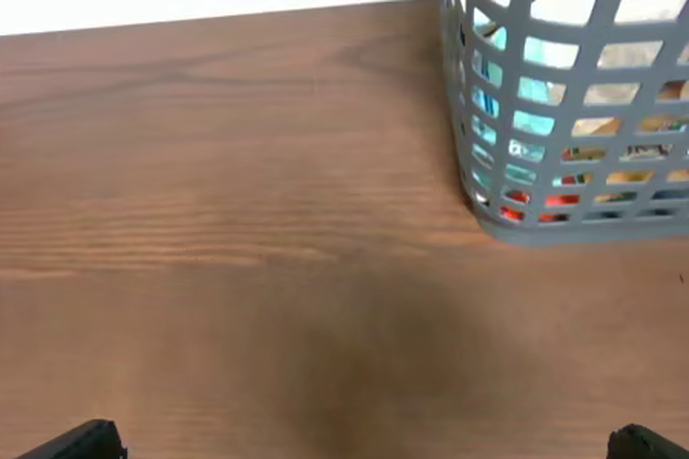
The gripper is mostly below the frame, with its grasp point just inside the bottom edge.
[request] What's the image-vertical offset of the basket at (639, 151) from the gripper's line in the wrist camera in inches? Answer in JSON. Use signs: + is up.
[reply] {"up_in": 0.3}
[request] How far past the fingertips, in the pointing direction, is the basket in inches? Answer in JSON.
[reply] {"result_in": 8.9}
